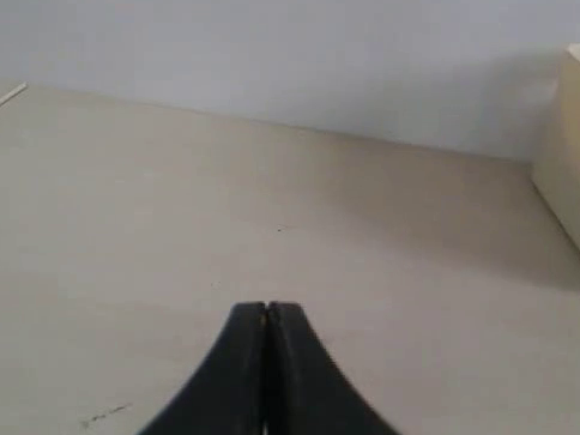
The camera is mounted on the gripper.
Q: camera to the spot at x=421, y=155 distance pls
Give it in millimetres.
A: Approximately 665 mm.
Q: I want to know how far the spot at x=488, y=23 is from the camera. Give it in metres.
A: It's roughly 0.600 m from the lens.
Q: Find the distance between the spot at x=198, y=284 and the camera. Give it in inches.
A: The depth is 16.9 in.
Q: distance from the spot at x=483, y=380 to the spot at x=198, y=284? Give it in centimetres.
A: Roughly 20.1 cm in a straight line.
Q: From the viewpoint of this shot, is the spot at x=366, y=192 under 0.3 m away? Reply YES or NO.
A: NO.
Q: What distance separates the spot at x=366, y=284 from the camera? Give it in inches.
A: Depth: 17.9 in.
